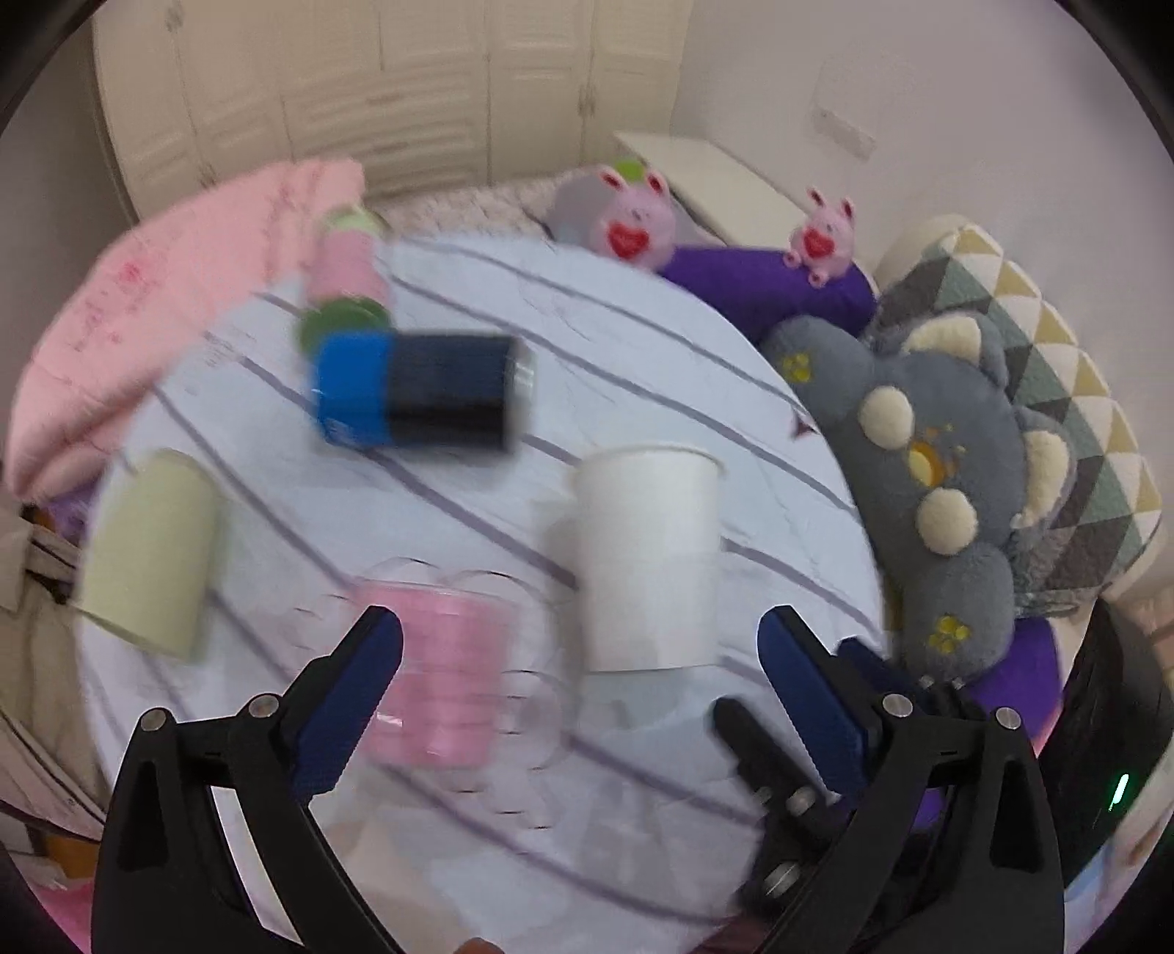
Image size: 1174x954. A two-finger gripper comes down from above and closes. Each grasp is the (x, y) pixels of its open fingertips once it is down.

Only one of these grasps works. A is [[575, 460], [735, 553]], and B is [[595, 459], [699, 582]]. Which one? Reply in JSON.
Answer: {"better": "A", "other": "slips"}

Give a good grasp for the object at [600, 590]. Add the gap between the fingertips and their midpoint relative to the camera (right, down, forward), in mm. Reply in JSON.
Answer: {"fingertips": [[563, 538], [725, 542]], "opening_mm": 70, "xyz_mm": [29, 24, 187]}

